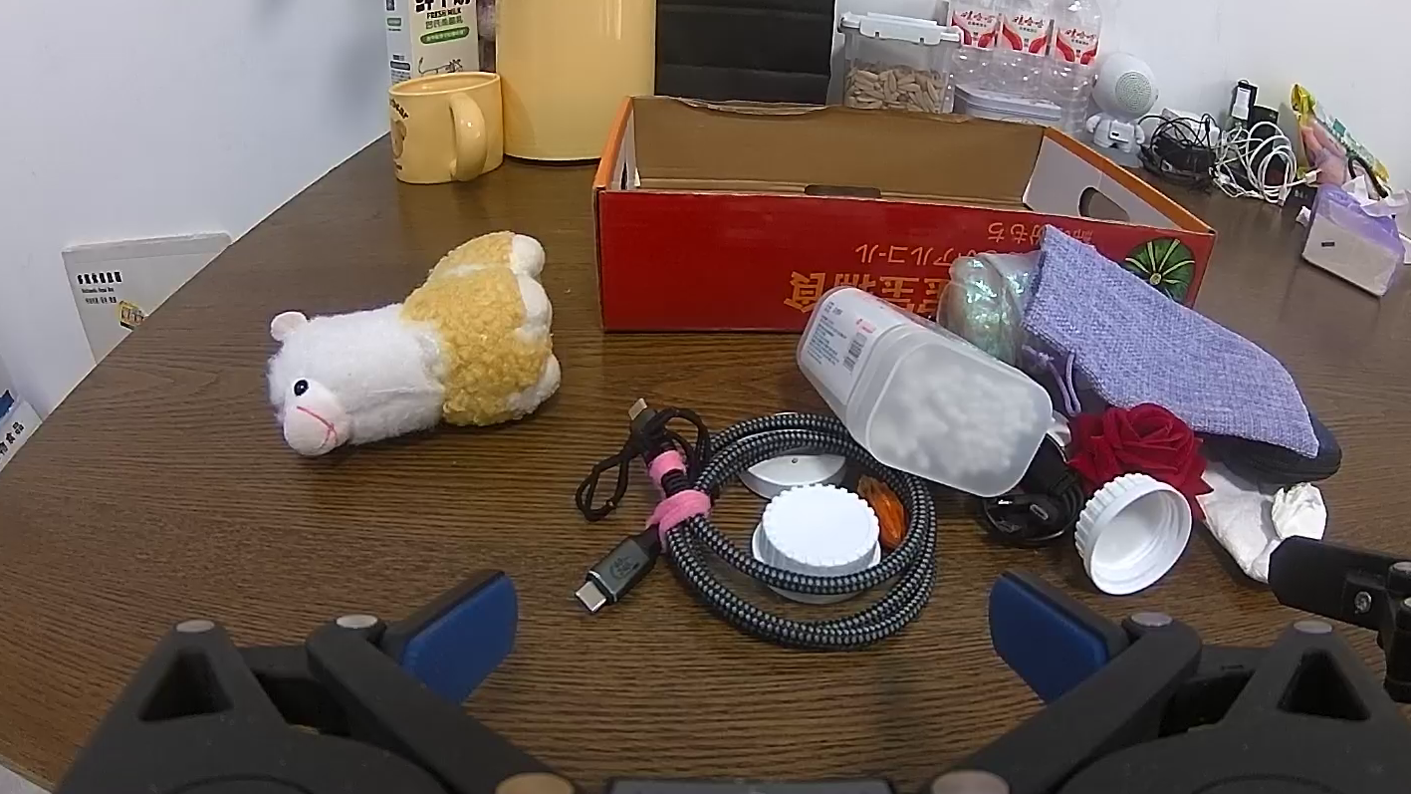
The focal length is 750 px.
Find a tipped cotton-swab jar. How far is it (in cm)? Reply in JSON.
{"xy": [920, 391], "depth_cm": 22.6}
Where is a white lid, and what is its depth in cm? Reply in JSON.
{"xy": [815, 529], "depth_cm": 22.8}
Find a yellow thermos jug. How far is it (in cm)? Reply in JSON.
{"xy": [576, 17], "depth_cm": 52.3}
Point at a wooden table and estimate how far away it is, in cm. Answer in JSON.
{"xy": [213, 503], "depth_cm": 23.1}
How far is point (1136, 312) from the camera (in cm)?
30.3
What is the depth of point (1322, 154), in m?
0.73
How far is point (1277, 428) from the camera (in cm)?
24.3
